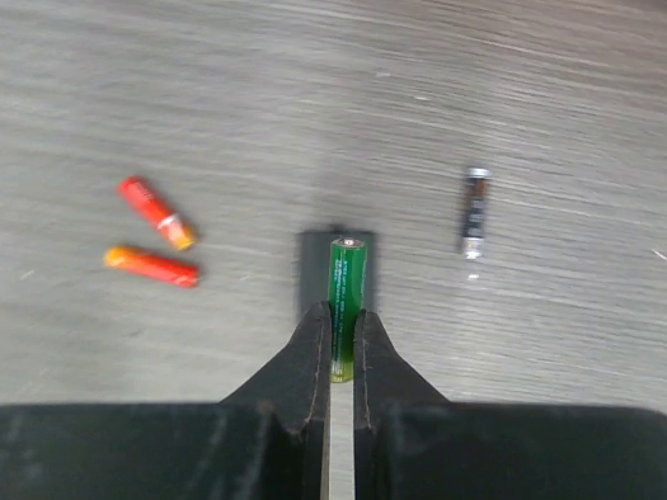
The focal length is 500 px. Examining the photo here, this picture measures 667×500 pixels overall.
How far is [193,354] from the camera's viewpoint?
0.813 ft

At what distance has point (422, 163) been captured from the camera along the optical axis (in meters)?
0.241

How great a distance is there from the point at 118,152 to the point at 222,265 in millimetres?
74

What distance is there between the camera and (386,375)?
0.092 metres

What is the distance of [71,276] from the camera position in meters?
0.247

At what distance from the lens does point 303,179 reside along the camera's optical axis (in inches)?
9.54

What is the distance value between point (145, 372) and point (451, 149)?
18.7 cm

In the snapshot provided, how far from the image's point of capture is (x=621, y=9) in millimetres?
234

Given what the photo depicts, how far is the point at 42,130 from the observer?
0.244 m

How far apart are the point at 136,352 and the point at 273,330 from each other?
2.71 inches

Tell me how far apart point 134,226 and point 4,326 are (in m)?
0.082

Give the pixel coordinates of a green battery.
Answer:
(346, 276)

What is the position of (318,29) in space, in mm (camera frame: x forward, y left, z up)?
(238, 7, 105)

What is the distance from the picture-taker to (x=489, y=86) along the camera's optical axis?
0.238 metres

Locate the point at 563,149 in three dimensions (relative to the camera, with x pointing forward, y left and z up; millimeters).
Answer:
(239, -112, 49)
